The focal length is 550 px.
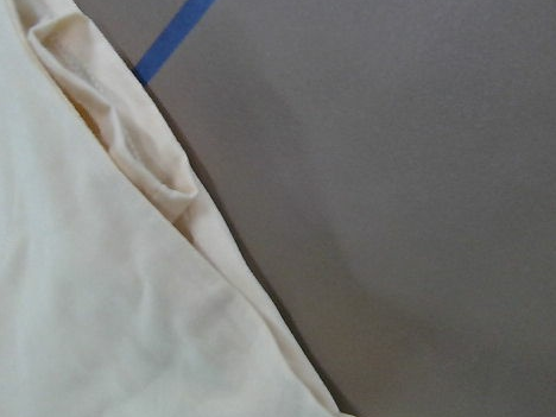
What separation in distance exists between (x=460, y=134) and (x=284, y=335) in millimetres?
85

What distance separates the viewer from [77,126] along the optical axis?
0.617ft

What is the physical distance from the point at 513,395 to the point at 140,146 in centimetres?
14.5

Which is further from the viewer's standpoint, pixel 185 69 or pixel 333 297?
pixel 185 69

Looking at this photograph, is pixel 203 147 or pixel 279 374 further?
pixel 203 147

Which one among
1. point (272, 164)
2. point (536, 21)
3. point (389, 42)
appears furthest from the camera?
point (272, 164)

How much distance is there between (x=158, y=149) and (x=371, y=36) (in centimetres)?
8.5

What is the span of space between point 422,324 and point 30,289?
145mm

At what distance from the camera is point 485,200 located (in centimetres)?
16.2

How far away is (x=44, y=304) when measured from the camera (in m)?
0.208

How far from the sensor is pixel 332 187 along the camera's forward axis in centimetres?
18.5

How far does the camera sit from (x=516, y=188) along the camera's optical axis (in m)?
0.158

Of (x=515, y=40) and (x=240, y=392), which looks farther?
(x=240, y=392)

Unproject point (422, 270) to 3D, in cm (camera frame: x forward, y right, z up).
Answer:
(17.2, 4.5, -1.9)

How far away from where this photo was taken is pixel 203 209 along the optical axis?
196 millimetres

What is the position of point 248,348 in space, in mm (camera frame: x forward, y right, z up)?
(178, -9, -45)

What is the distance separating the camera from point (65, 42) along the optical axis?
0.692 ft

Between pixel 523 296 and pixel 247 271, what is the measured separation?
88 mm

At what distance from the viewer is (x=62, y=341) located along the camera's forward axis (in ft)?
0.679

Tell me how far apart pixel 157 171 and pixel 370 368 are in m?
0.098

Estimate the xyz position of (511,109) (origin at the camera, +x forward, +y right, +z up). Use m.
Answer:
(0.157, 0.069, 0.029)

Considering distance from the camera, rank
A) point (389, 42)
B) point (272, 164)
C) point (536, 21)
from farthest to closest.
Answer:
1. point (272, 164)
2. point (389, 42)
3. point (536, 21)

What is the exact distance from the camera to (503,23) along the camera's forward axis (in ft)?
0.516
